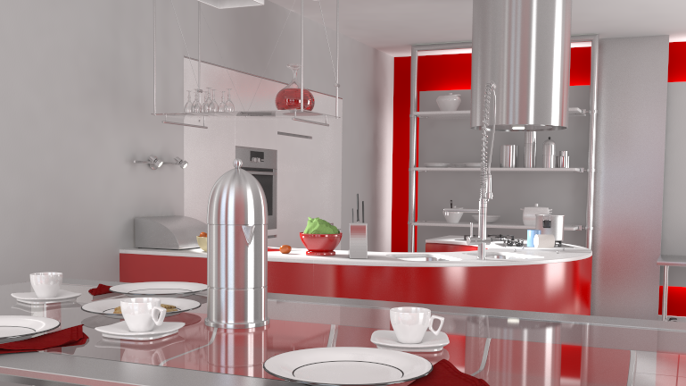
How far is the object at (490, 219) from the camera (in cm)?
744.1
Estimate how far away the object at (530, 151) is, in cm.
706.2
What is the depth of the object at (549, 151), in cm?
695.2
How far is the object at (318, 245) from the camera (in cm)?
421.6
